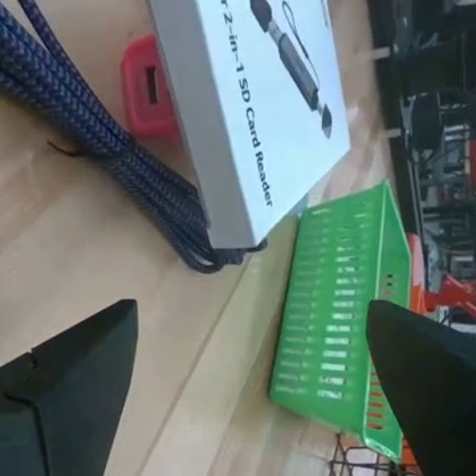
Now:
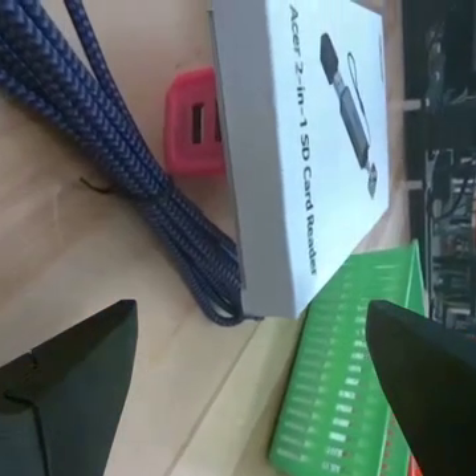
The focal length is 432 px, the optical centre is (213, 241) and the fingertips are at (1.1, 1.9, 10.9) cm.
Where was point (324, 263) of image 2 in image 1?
[279, 195]
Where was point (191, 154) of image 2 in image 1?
[150, 113]
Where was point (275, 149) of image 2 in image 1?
[213, 93]
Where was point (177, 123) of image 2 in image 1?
[133, 86]
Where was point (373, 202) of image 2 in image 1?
[329, 141]
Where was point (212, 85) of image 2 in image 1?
[155, 50]
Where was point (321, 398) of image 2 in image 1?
[311, 335]
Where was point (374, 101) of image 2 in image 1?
[319, 45]
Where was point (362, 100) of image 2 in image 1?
[304, 44]
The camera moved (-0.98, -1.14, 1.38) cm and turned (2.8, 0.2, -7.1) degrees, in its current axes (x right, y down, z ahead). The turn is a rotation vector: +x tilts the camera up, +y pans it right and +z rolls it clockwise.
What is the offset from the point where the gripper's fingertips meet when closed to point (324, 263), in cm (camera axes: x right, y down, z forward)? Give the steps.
In image 1: (279, 195)
Lens distortion: small
With the camera's turn undone = (279, 195) rotated by (-2.8, -0.2, 7.1) degrees = (281, 225)
Parallax in x = 281 - 324 = -43 px
Pixels from centre = 281 - 213 = 68 px
Depth = (focal length × move right - pixels from centre × move ahead) / parallax = (432 × (-0.98) - 68 × 1.38) / (-43) = (-423.36 - 93.84) / (-43) = -517.2 / (-43) = 12.0 cm
Right of the camera = (x - centre x) × depth / focal length = (324 - 213) × 12.0 / 432 = 3.1 cm
Down from the camera = (y - centre y) × depth / focal length = (263 - 241) × 12.0 / 432 = 0.6 cm
From the fingertips = (right, down, depth) - fingertips = (3.1, 0.6, 12.0) - (1.1, 1.9, 10.9) = (2.0, -1.3, 1.1) cm
Between the fingers? maybe
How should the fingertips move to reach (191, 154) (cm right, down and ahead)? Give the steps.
In image 1: (150, 113)
Lens distortion: small
With the camera's turn undone = (150, 113) rotated by (-2.8, -0.2, 7.1) degrees = (164, 129)
Parallax in x = 164 - 191 = -27 px
Pixels from centre = 164 - 213 = -49 px
Depth = (focal length × move right - pixels from centre × move ahead) / parallax = (432 × (-0.98) - (-49) × 1.38) / (-27) = (-423.36 - (-67.62)) / (-27) = -355.74 / (-27) = 13.2 cm
Right of the camera = (x - centre x) × depth / focal length = (191 - 213) × 13.2 / 432 = -0.7 cm
Down from the camera = (y - centre y) × depth / focal length = (154 - 241) × 13.2 / 432 = -2.7 cm
From the fingertips = (right, down, depth) - fingertips = (-0.7, -2.7, 13.2) - (1.1, 1.9, 10.9) = (-1.8, -4.6, 2.3) cm
Between the fingers? no
